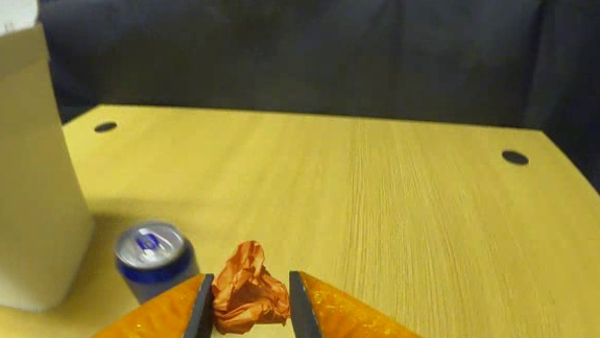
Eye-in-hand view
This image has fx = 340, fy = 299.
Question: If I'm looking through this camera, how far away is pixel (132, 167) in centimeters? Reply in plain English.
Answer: The distance from the camera to pixel (132, 167) is 52.4 cm.

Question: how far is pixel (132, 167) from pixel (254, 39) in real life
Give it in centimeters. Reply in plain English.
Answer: Pixel (254, 39) and pixel (132, 167) are 39.4 cm apart.

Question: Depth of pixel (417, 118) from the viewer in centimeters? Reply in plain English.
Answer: Pixel (417, 118) has a depth from the camera of 73.7 cm.

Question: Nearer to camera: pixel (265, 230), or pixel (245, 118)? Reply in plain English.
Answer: Of pixel (265, 230) and pixel (245, 118), nearest the camera position is pixel (265, 230).

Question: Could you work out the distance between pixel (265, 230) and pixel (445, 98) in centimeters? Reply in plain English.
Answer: Measured point to point, pixel (265, 230) and pixel (445, 98) are 53.7 cm apart.

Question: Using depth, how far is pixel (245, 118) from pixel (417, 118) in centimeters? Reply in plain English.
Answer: distance from pixel (245, 118) to pixel (417, 118) is roughly 38.2 cm

